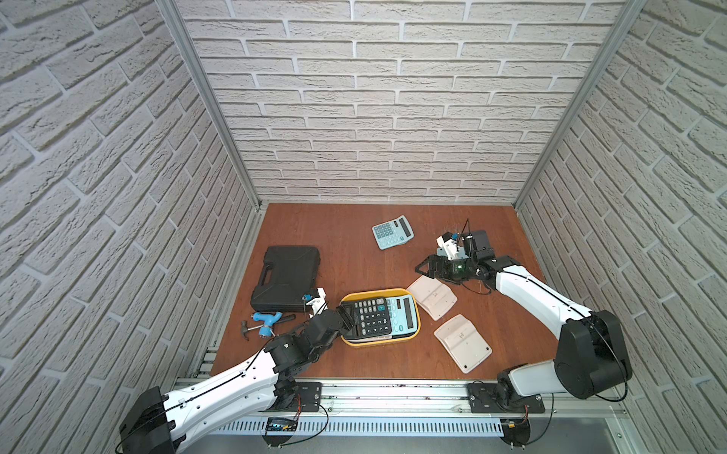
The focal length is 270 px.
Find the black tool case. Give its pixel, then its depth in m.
(289, 272), 0.945 m
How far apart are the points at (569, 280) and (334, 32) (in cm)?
108.2
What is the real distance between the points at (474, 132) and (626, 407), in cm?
93.4
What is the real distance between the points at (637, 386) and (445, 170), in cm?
86.8
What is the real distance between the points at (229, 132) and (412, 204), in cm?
77.7
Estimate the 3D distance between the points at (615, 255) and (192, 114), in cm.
129.1
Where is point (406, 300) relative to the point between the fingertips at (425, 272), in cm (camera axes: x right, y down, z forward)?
-5.9, 9.3, 1.1
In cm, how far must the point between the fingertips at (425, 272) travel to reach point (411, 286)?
12.8
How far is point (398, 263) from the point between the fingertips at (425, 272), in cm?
19.0
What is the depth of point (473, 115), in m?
0.955
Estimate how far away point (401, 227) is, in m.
1.112
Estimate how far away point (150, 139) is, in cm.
66.2
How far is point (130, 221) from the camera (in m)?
0.610
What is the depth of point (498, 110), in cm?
94.1
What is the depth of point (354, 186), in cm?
120.6
